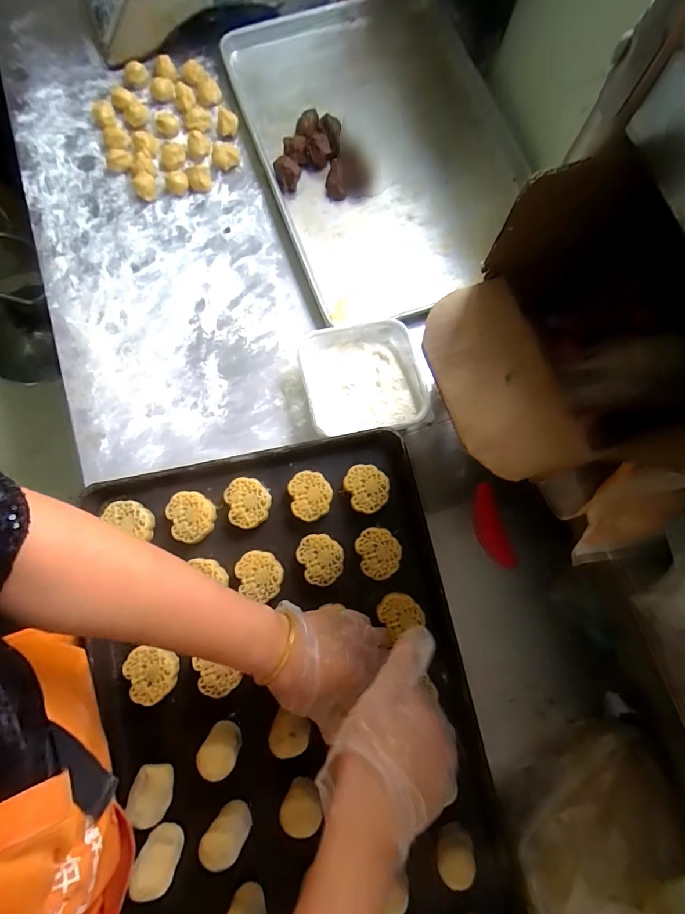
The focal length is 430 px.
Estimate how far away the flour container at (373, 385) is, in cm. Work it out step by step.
Edges: (304, 387), (420, 370)
True span ≈ 16.4 cm
Apparent span = √((420 - 304)² + (387 - 370)²) = 117 px
Depth = focal length × true span / apparent span = 430 × 16.4 / 117 = 60.3 cm
